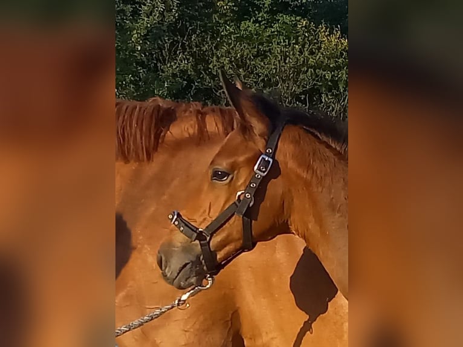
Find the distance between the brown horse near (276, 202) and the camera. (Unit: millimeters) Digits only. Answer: 1828
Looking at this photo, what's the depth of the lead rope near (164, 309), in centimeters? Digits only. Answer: 190.3
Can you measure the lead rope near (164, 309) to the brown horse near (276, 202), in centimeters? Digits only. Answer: 37.4
